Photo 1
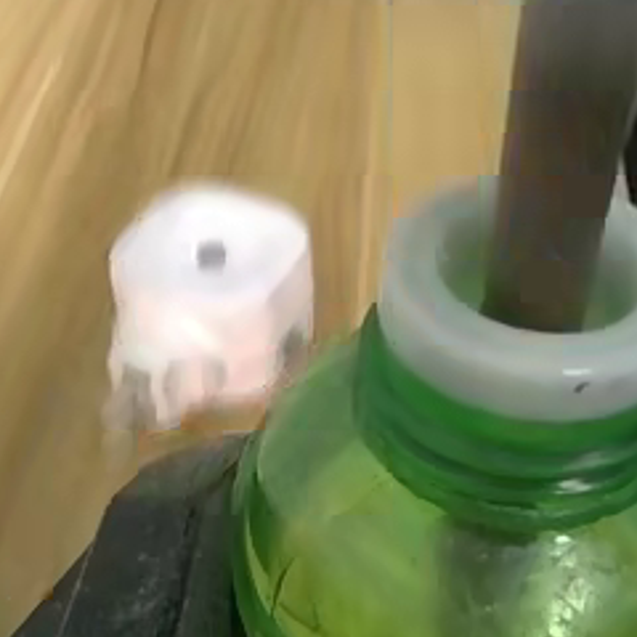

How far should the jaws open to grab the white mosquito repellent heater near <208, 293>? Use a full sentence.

The physical width of the white mosquito repellent heater near <208, 293> comes out to 5.9 cm.

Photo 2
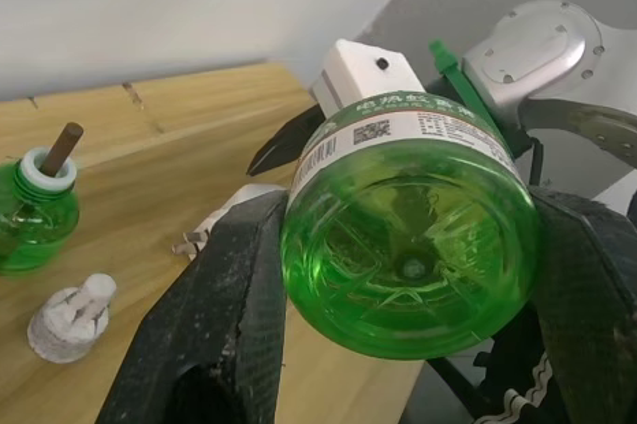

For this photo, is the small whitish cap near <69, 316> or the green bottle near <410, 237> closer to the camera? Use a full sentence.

Of the small whitish cap near <69, 316> and the green bottle near <410, 237>, the shallower in depth is the green bottle.

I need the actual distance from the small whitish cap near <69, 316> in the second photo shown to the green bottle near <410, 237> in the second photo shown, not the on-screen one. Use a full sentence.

The green bottle near <410, 237> in the second photo shown lies at a distance from the small whitish cap near <69, 316> in the second photo shown of about 19.6 cm.

